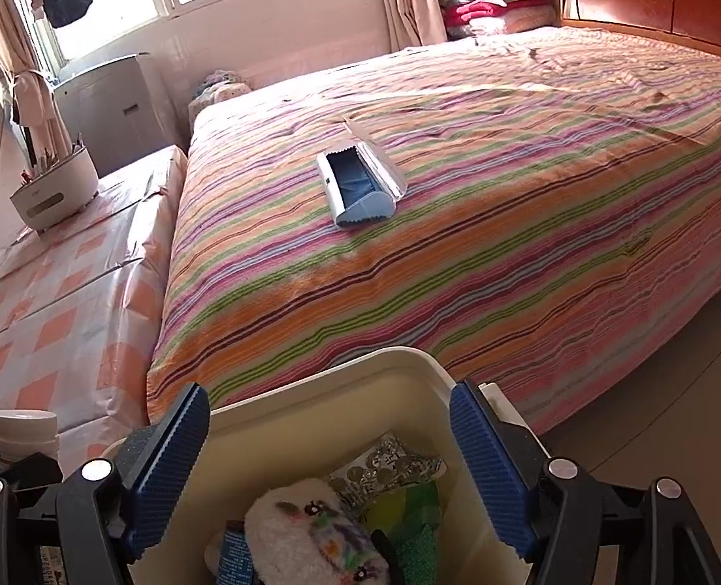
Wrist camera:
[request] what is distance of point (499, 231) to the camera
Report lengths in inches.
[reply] 12.8
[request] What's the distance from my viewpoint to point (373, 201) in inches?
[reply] 12.9
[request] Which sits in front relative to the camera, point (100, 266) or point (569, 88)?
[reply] point (100, 266)
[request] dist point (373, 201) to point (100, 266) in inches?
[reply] 14.2
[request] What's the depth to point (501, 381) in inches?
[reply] 15.3
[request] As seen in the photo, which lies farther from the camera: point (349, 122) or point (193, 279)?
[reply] point (349, 122)
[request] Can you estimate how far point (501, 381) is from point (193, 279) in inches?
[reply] 12.6
